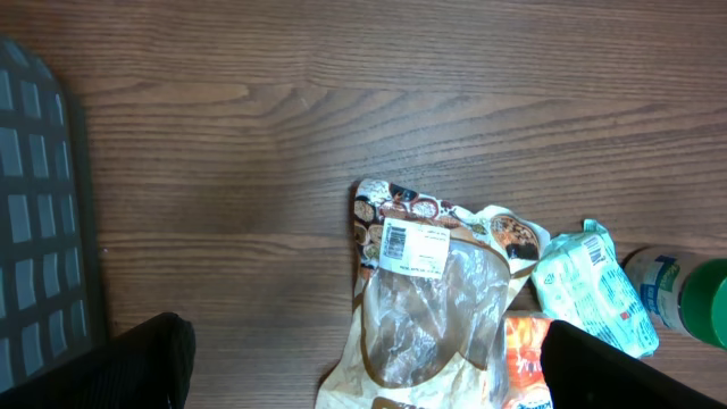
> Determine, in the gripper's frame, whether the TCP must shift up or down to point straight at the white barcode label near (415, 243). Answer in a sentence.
The gripper should go down.
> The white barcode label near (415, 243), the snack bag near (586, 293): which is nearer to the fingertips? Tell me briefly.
closer: the white barcode label
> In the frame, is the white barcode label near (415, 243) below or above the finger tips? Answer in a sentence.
The white barcode label near (415, 243) appears above the finger tips in the frame.
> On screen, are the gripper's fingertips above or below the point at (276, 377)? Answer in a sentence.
In the 2D image, the gripper's fingertips are above the point at (276, 377).
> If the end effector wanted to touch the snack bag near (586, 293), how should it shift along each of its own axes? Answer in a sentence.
It's 0.189 m right, 0.133 m down and 0.178 m forward.
